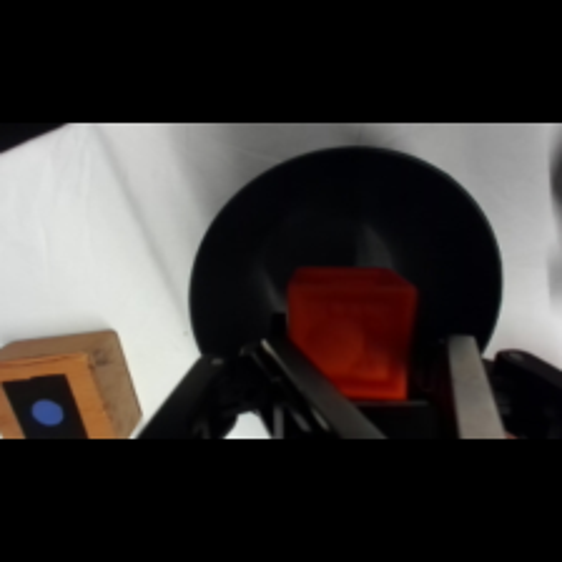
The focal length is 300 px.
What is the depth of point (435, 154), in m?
0.204
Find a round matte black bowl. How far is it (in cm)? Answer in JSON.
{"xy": [342, 206], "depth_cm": 20.9}
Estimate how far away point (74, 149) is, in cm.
20.6
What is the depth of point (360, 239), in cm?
21.8
